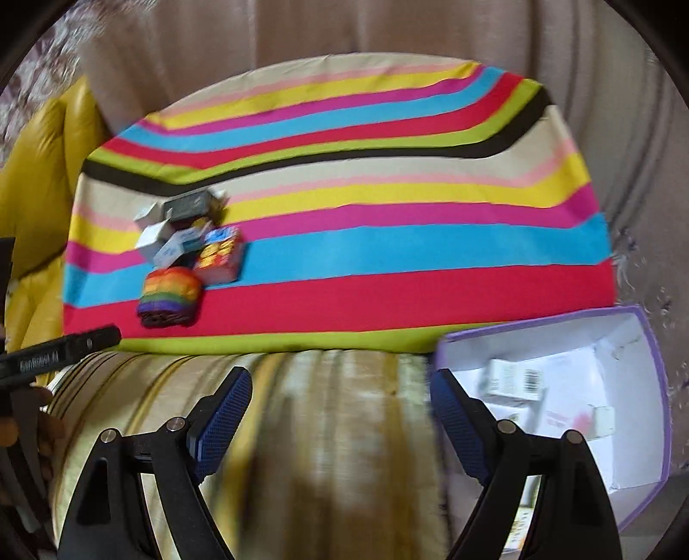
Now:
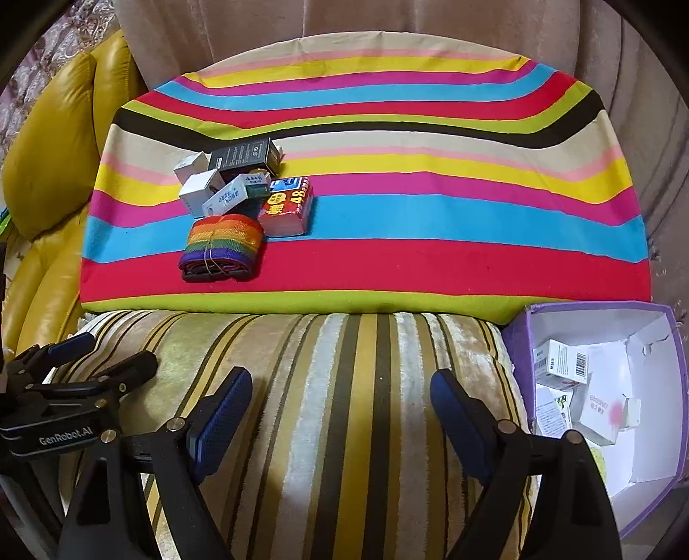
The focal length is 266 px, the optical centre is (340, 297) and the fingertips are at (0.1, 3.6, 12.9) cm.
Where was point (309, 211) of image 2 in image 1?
[240, 258]
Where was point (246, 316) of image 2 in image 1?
[184, 357]
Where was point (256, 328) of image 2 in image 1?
[185, 368]
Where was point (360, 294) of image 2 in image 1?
[274, 336]
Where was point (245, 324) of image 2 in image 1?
[180, 365]
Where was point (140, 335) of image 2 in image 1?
[105, 375]
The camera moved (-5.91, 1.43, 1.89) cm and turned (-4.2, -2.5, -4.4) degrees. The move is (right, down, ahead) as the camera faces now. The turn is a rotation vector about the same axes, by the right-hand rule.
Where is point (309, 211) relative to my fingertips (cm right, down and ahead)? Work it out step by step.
Match in image 1: (240, 258)
Lens distortion: too large to triangulate
Depth ≈ 23.7 cm
Right of the camera ≈ -2.9 cm
Down from the camera ≈ -8.0 cm
From the fingertips = (right, down, depth) − fingertips = (-2.9, -8.0, 23.7) − (0.1, 3.6, 12.9) = (-3.0, -11.6, 10.8) cm
Is that point where the fingertips would close? no
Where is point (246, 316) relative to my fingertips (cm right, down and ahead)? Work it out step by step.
Match in image 1: (184, 357)
Lens distortion: too large to triangulate
Depth ≈ 18.5 cm
Right of the camera ≈ -6.8 cm
Down from the camera ≈ 1.4 cm
From the fingertips = (right, down, depth) − fingertips = (-6.8, 1.4, 18.5) − (0.1, 3.6, 12.9) = (-6.9, -2.2, 5.6) cm
Is that point where the fingertips would close? no
